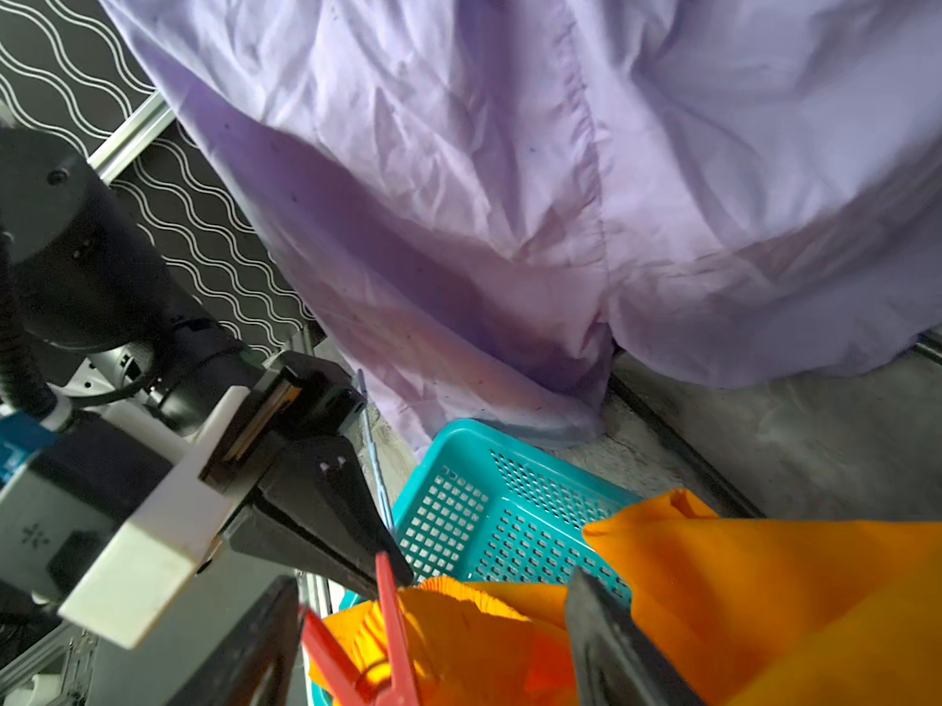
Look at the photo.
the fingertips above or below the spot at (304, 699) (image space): above
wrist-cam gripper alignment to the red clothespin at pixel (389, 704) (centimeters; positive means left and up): +1.3, -3.5
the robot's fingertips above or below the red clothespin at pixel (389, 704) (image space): above
